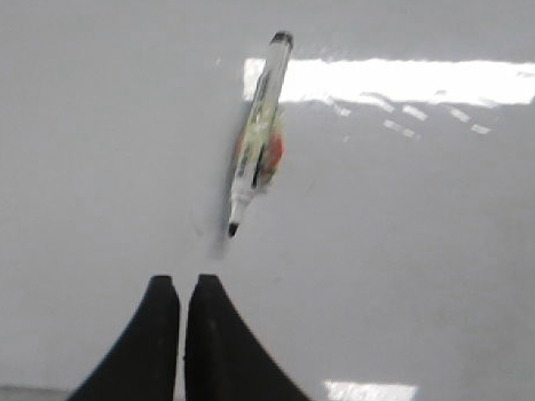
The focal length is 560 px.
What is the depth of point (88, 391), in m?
0.07
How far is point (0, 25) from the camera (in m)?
0.41
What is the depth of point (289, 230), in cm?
35.7
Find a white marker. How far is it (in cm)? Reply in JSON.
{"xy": [262, 115], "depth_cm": 36.3}
